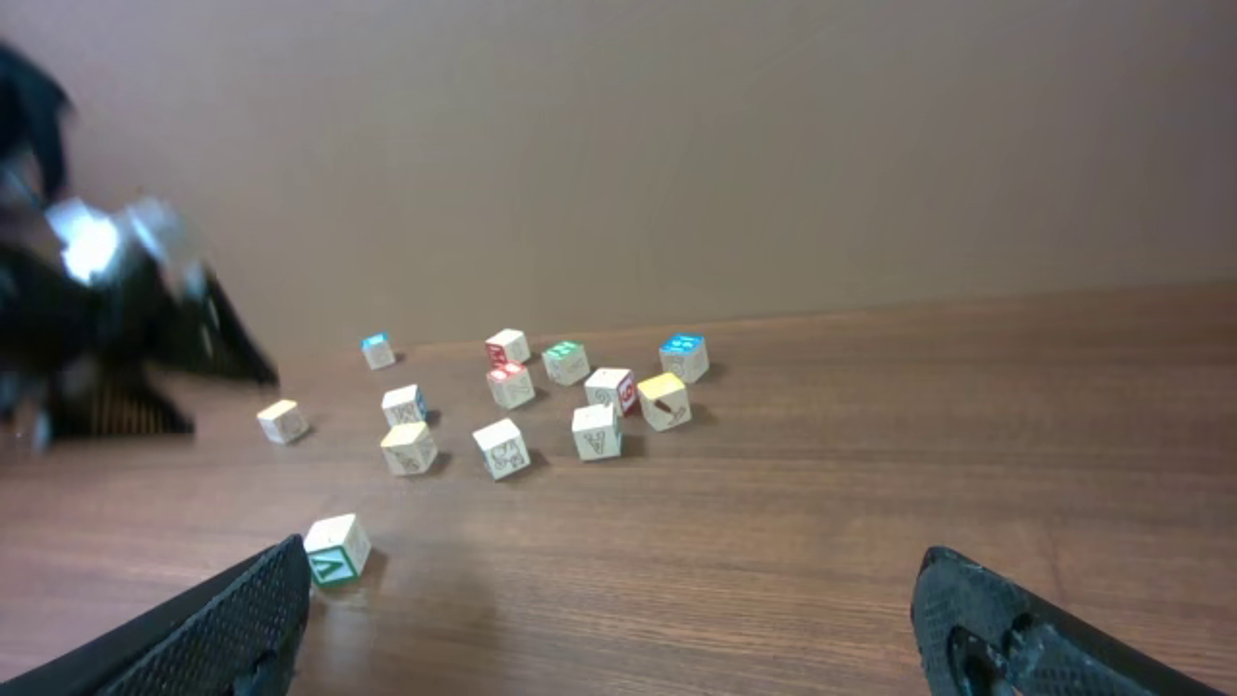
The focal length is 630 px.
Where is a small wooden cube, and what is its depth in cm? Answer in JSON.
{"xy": [499, 441], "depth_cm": 45.9}
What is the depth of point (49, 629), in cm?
42.3
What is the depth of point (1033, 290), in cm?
53.5
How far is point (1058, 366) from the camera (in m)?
0.430
